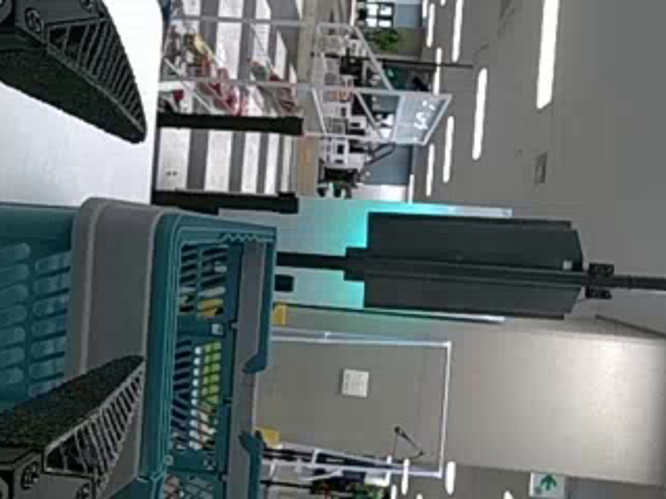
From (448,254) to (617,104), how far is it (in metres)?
2.294

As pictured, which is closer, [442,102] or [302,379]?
[442,102]

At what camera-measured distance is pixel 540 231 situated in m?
1.532

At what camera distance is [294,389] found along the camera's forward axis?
225.9cm

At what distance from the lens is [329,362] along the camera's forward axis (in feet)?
7.371

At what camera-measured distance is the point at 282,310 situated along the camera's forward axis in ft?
7.421

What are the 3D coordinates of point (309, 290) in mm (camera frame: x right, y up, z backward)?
(-121, -203, -2265)

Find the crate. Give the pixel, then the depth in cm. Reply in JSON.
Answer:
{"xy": [115, 281], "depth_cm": 24.8}

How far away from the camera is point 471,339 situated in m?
2.183

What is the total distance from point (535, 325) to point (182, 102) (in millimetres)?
2117

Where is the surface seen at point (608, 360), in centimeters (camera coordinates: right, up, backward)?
(129.9, -52.5, -214.0)

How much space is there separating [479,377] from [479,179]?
380.9cm

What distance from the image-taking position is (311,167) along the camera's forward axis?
4.601m

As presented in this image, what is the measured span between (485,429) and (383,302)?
41.88 inches

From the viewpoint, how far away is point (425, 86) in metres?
6.179

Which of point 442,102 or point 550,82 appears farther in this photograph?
point 550,82

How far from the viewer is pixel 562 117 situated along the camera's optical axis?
366.5 centimetres

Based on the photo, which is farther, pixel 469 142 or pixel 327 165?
pixel 469 142
